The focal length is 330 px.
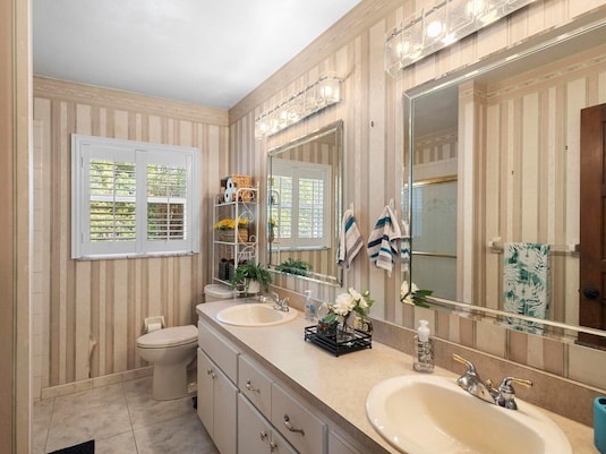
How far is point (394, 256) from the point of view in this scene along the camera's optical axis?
1.55 meters

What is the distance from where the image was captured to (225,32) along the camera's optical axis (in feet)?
6.51

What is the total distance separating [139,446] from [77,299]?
4.40 feet

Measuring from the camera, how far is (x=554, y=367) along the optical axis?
1.06 m

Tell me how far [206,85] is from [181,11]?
96 centimetres

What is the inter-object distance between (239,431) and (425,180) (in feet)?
4.92

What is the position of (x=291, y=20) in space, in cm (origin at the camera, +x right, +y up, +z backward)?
(-7, 120, -189)

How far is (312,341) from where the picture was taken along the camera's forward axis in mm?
1567

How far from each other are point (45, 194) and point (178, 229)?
1.08 m

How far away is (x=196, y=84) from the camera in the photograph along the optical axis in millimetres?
2716

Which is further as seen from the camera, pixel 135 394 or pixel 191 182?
pixel 191 182

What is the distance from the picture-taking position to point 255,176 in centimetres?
281

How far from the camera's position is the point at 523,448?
92cm

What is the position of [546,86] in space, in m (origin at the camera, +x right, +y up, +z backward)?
(0.79, 0.45, -1.08)

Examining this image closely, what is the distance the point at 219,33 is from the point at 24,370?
1965 mm

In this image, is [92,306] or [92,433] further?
[92,306]

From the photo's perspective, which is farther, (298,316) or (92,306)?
(92,306)

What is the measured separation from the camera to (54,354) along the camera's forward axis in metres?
2.66

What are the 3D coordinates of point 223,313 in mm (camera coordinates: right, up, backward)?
(-515, -555, -2102)

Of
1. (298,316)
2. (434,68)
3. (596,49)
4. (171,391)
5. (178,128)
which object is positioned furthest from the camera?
(178,128)

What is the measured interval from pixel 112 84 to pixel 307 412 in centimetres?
293

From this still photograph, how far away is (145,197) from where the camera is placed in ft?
9.69

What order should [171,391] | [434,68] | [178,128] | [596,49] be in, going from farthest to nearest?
[178,128]
[171,391]
[434,68]
[596,49]
